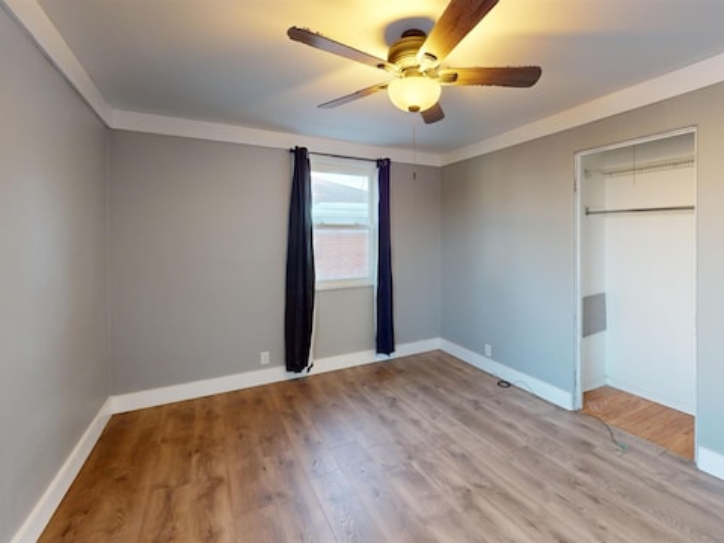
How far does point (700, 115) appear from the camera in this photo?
2.09 metres

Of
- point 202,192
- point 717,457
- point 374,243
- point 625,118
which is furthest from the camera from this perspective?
point 374,243

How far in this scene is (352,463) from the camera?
7.98 ft

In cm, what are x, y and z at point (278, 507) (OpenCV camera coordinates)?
(-43, 126, 207)

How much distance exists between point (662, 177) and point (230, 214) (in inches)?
152

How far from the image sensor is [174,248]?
137 inches

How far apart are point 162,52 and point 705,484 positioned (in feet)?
13.1

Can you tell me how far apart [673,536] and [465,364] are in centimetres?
258

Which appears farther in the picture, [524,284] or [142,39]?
[524,284]

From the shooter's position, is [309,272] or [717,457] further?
[309,272]

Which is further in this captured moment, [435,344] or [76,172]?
[435,344]

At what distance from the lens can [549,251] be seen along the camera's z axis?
10.4ft

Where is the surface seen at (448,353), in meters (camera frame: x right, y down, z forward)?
(1.10, 1.01, 4.57)

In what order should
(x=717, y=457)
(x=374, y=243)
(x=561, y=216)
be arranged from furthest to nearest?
(x=374, y=243) > (x=561, y=216) > (x=717, y=457)

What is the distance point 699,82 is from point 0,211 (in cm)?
361

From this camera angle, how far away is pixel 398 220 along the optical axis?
14.6 feet

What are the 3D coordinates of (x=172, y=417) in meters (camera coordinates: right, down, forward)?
(-1.51, 1.18, 3.23)

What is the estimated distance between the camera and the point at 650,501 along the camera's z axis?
1.89m

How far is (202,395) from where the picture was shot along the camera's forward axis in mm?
3616

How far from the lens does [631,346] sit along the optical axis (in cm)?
330

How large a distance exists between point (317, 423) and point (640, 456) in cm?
227

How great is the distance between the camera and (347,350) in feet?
14.0

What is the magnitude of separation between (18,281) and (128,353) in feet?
5.80
